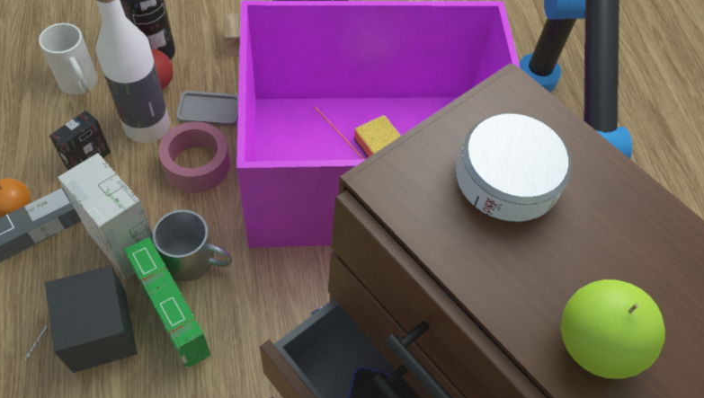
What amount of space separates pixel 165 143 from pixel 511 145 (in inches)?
27.68

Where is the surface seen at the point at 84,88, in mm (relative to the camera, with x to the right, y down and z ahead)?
(-440, -182, 1142)

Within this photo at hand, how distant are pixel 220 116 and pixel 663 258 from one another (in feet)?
2.712

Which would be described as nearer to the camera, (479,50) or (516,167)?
(516,167)

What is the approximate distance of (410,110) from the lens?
1.220m

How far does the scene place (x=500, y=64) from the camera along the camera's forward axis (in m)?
1.056

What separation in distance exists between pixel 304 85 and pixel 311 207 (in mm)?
301

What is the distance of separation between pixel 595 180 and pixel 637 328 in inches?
6.42

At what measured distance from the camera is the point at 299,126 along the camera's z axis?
118.6cm

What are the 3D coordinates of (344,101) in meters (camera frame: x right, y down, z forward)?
(-0.013, -0.173, 1.221)

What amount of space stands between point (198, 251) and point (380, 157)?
48.4 centimetres

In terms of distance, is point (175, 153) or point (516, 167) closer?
point (516, 167)

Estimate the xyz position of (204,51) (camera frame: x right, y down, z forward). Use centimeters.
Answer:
(-26.9, -26.9, 126.5)

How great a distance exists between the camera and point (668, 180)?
1179 millimetres

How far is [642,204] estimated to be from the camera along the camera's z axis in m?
0.554

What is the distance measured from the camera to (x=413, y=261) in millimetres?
523

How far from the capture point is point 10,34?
125.7cm

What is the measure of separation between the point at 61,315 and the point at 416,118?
0.651m

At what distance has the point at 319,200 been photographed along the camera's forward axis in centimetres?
95.7

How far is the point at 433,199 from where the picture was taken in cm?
54.4
